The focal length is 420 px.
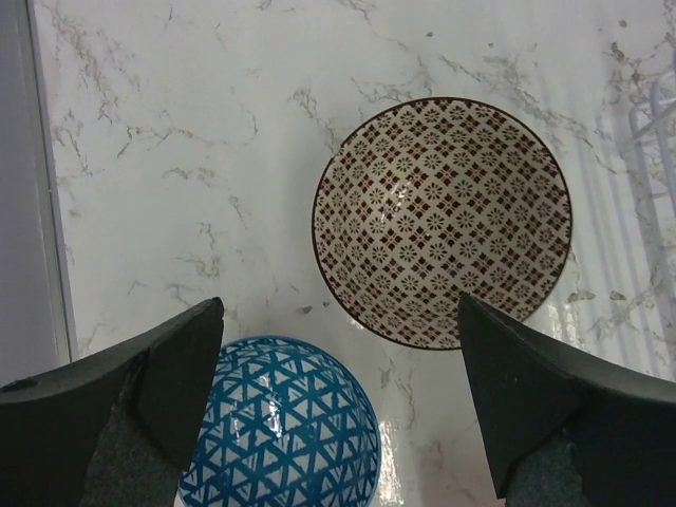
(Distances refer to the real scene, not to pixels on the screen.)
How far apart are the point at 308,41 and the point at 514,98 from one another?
0.142 meters

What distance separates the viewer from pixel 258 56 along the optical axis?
0.286m

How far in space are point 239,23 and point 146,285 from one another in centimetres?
19.6

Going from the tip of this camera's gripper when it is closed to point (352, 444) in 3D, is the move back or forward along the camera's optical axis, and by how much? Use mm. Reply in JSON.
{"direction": "forward", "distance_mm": 42}

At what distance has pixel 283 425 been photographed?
0.180m

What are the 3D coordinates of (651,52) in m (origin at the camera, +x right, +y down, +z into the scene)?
(0.188, -0.124, 0.251)

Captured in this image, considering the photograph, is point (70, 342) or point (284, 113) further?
point (70, 342)

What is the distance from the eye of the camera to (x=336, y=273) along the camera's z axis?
0.663 feet

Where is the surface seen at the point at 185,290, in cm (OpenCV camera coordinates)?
(-11.0, 2.5, 28.7)

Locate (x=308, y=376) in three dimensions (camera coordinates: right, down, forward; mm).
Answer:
(-17, 58, 196)

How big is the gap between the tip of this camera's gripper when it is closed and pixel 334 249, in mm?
62

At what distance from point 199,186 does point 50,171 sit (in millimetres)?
141

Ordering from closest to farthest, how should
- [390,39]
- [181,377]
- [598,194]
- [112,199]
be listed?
[181,377] → [598,194] → [390,39] → [112,199]

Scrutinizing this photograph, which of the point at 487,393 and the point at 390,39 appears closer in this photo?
the point at 487,393

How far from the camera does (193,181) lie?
28.9cm

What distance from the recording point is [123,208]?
0.972ft

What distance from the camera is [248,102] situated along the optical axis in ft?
0.938

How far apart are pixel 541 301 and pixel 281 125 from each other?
0.197 metres

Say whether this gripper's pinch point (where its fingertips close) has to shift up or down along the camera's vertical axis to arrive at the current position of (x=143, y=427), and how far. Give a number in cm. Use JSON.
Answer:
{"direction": "down", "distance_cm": 1.9}

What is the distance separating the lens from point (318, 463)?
180 mm

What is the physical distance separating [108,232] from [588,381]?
1.025 feet

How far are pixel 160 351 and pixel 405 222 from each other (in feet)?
0.551

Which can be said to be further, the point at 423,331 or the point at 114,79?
the point at 114,79

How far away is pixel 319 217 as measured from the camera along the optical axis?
19.9cm

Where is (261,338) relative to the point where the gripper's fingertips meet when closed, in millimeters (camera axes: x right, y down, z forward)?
(-43, 26, 72)

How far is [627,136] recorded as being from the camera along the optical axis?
0.251 m

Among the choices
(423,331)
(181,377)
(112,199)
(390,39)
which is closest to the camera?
(181,377)
